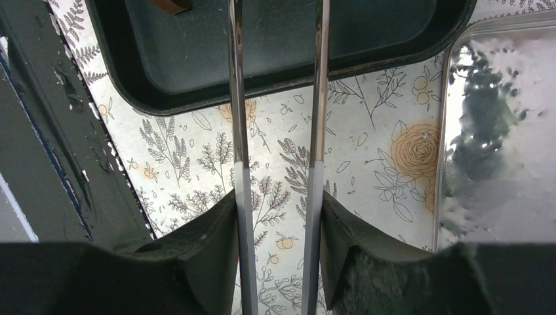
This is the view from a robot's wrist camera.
[request] Is the black tray at column 164, row 49 most distant from the left or right edge of the photo? Answer in JSON.
[reply] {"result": "right"}
[request] Moving the mottled metal tray at column 497, row 161 the least distance sideways to touch a side border, which border, left or right, would it touch? Answer in JSON.
[reply] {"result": "right"}
